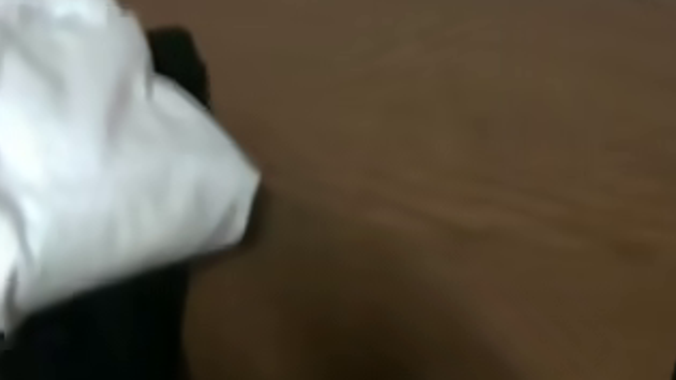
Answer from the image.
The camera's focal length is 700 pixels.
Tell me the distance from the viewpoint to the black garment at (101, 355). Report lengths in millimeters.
257 mm.
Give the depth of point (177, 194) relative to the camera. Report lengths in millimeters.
270 mm.
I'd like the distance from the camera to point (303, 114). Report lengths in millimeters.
390 mm.
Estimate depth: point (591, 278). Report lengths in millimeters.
337 mm.
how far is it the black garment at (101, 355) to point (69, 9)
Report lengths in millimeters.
168 mm.
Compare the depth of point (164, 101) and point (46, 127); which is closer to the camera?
Point (46, 127).
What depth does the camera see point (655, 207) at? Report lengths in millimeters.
367 mm.
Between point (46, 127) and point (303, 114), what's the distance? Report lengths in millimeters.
162 mm.
